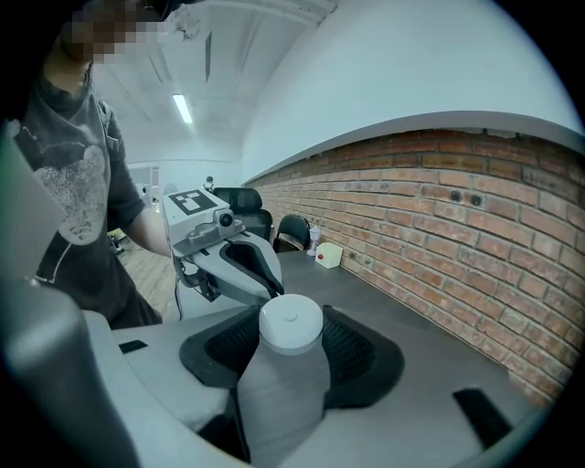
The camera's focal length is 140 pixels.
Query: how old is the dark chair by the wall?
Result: can't tell from a photo
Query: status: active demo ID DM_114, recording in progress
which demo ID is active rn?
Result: The active demo ID is DM_114.
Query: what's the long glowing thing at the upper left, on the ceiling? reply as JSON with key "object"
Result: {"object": "ceiling light"}
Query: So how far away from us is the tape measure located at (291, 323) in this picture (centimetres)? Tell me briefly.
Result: It's roughly 9.3 cm from the lens.
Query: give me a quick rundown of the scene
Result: Fisheye view over a dark tabletop running along a brick wall, with a round white-topped object between the black jaws at the bottom. Someone in a dark printed t-shirt stands on the left, next to a second gripper-like device with a black and white square marker on it. Dark chairs and a small cream box are further back.
